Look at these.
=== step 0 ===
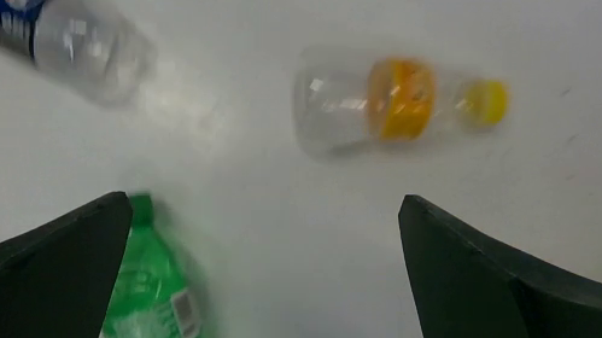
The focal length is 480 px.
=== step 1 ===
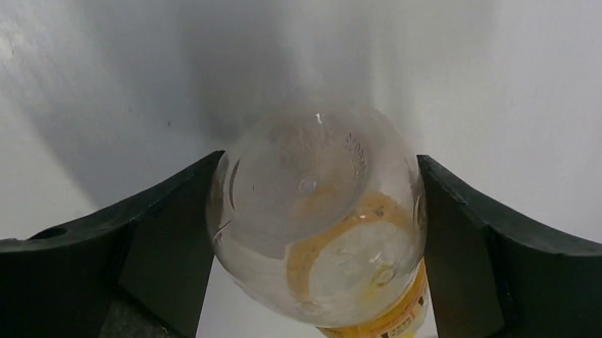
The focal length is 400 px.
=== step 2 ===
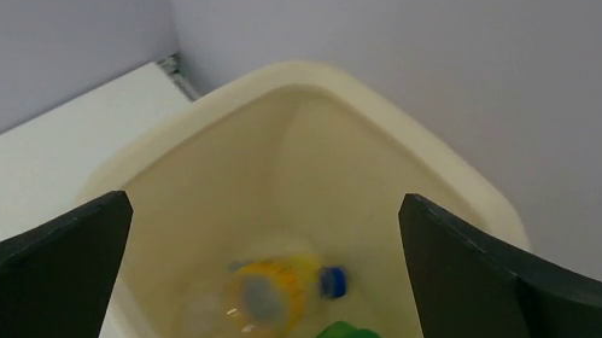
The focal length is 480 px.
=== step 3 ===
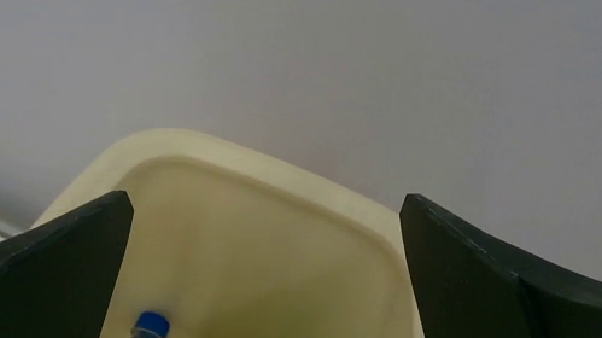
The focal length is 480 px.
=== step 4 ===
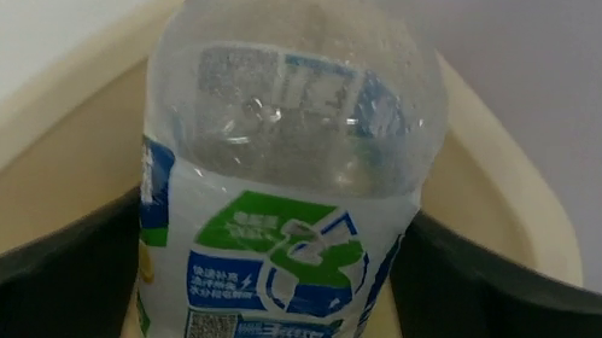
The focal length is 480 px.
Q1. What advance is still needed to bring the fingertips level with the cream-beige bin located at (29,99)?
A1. 3.1 cm.

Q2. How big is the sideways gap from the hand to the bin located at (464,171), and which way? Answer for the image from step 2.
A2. It comes to 11.4 cm right.

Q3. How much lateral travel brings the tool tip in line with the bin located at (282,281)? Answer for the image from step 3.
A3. 0.7 cm right, roughly.

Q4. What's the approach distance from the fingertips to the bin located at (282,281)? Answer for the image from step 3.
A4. Approximately 6.4 cm.

